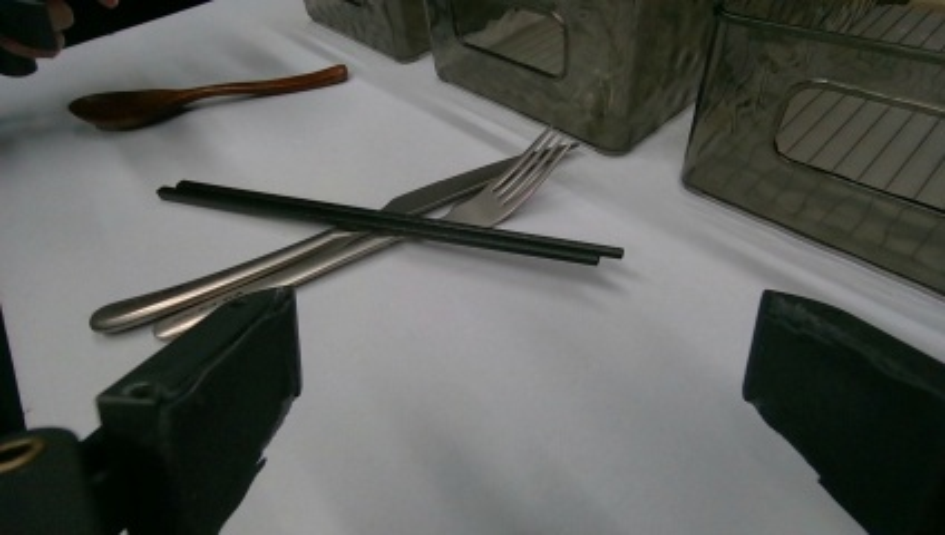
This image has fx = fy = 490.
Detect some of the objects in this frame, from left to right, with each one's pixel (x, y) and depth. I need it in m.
- wooden spoon: [123, 110], 0.318 m
- silver knife: [139, 310], 0.203 m
- black chopstick: [203, 195], 0.256 m
- silver fork: [527, 174], 0.232 m
- transparent gray plastic bin: [607, 74], 0.216 m
- transparent gray plastic bin: [823, 121], 0.221 m

